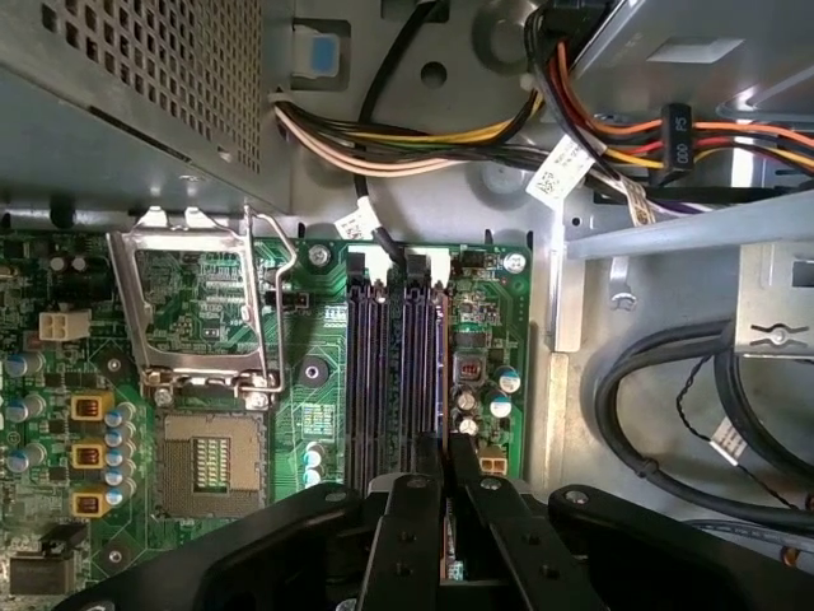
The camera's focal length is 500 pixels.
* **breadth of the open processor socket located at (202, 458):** 1.6 in
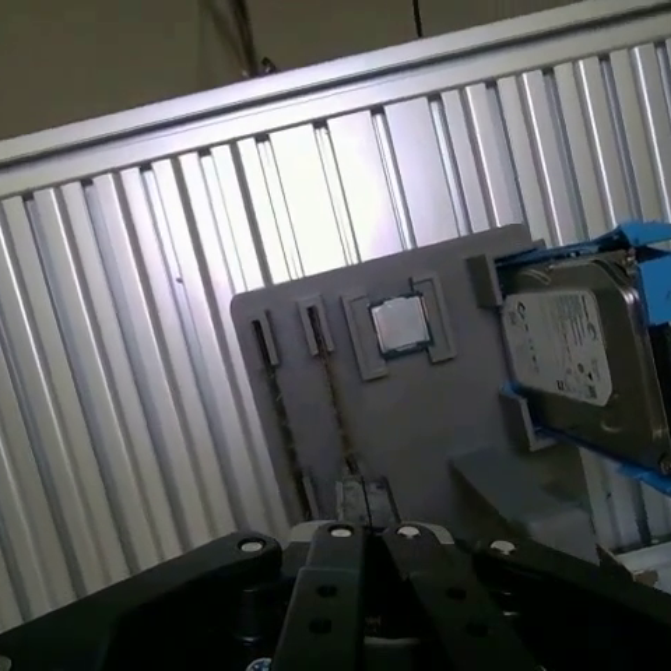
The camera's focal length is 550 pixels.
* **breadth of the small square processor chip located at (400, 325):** 1.3 in
